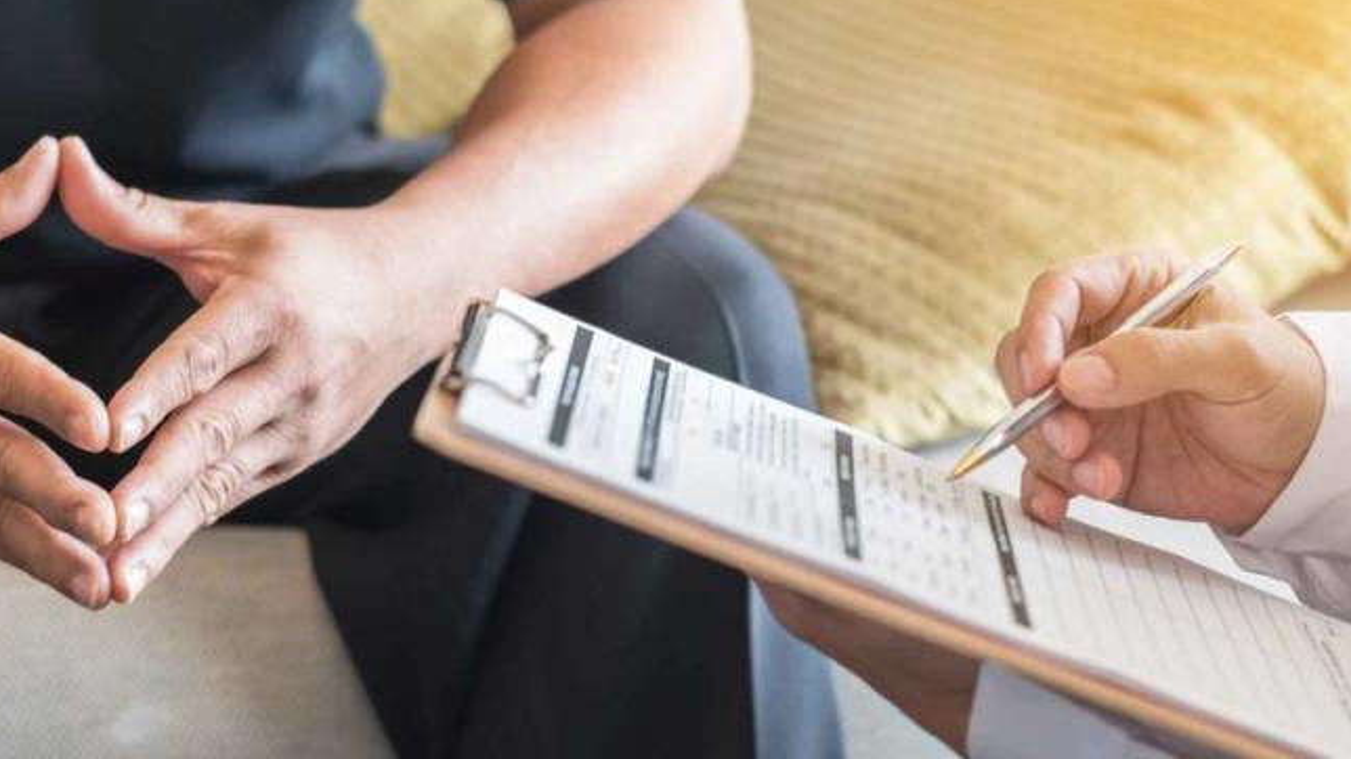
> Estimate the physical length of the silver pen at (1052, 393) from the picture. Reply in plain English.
close to 0.130m
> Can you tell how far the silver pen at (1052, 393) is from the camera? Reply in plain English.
Roughly 1.003m from the viewpoint.
